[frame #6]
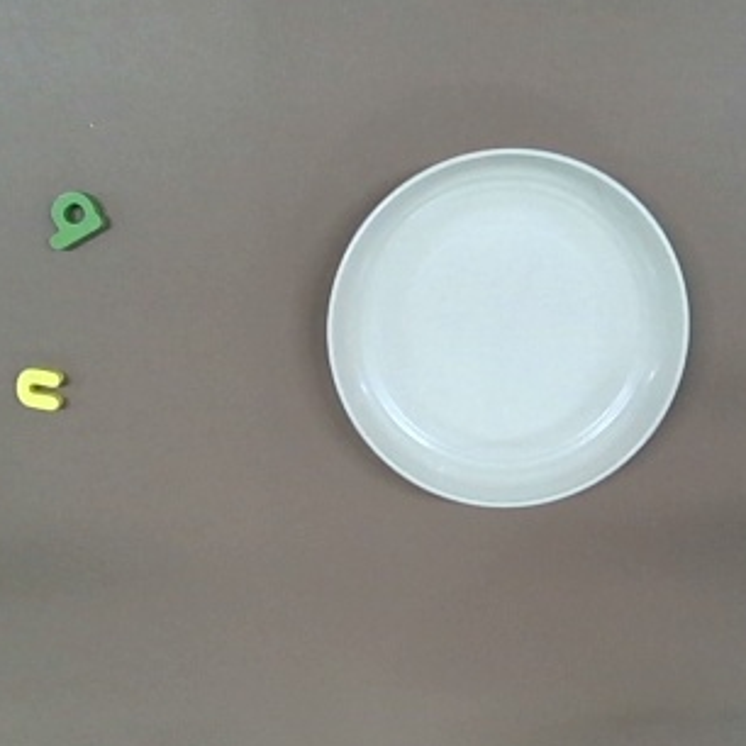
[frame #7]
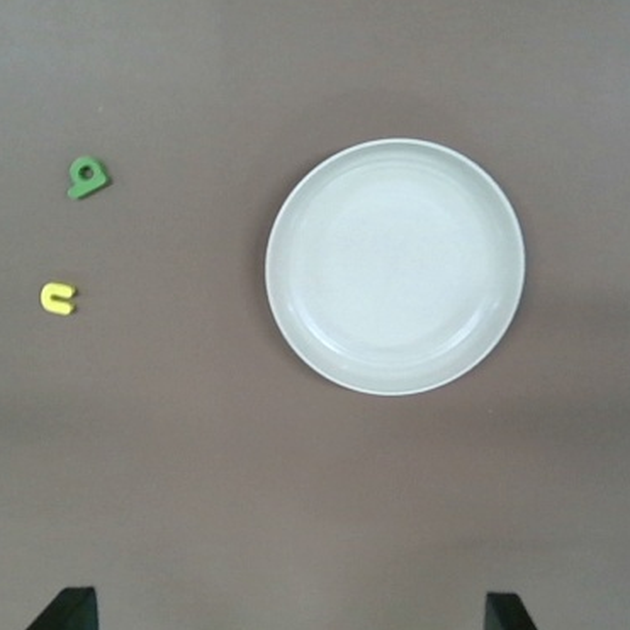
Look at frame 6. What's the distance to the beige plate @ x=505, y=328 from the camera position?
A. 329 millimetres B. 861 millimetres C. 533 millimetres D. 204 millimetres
C
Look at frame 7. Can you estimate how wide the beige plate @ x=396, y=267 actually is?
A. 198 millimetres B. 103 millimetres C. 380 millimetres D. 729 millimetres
A
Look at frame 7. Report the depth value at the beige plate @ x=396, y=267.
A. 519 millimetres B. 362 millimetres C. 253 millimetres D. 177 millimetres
A
